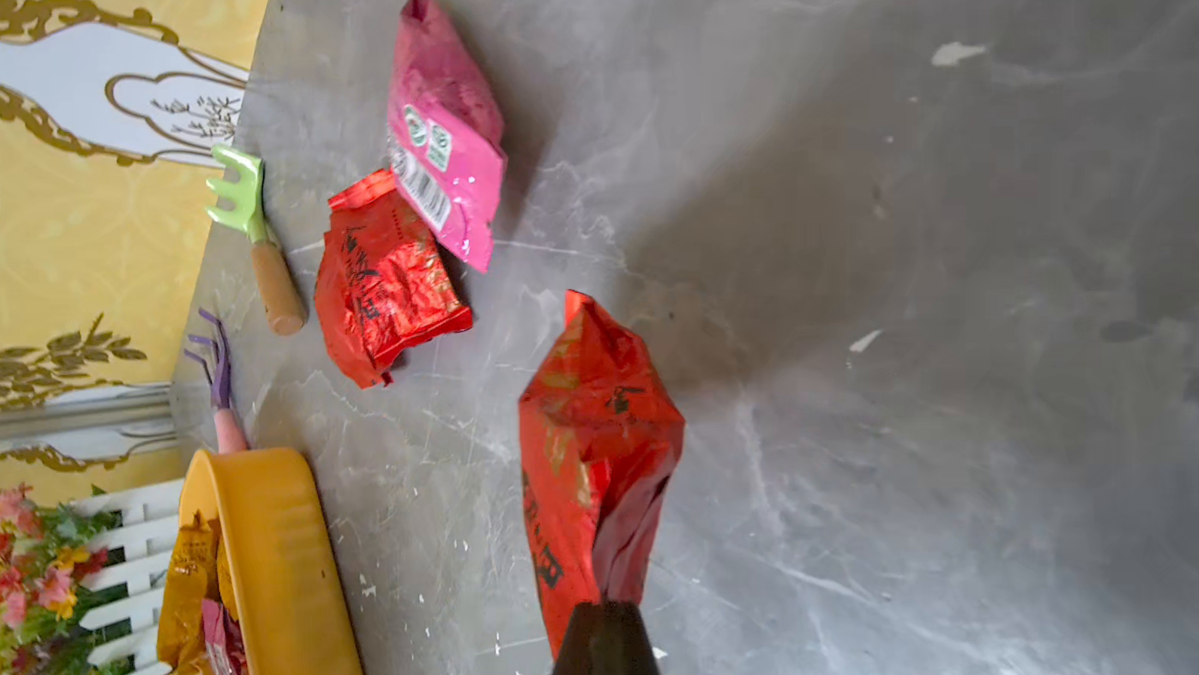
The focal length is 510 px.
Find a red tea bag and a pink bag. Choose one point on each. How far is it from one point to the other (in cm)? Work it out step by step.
Red tea bag: at (386, 304), depth ≈ 24.8 cm
Pink bag: at (447, 124), depth ≈ 18.5 cm
Offset in the image plane ≈ 7.4 cm
Depth offset = 24.8 − 18.5 = 6.3 cm
Straight-line distance = √(offset in the image plane² + depth offset²) = √(7.4² + 6.3²) = 9.7 cm
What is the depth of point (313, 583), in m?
0.356
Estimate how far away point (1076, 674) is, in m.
0.113
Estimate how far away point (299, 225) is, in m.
0.403
